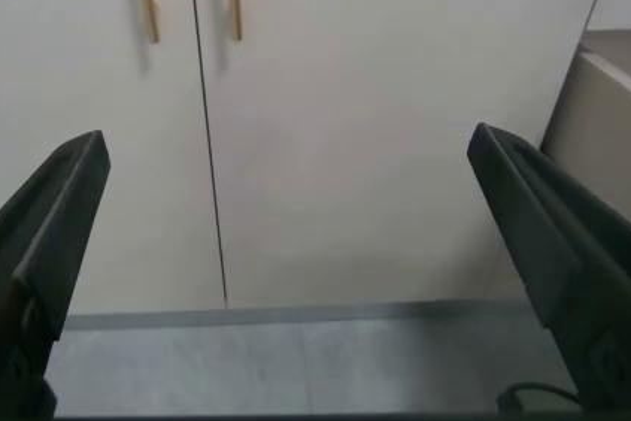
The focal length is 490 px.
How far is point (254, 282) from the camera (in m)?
0.731
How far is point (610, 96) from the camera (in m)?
0.493
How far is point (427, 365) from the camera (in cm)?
79.5
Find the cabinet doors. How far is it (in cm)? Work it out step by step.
Location: (378, 70)
Opposite edges: (208, 99), (555, 99)
Span in pixels = 555 − 208 = 347 px
Physical span ≈ 39.8 cm
Distance = focal length × physical span / span in pixels = 490 × 39.8 / 347 = 56.2 cm
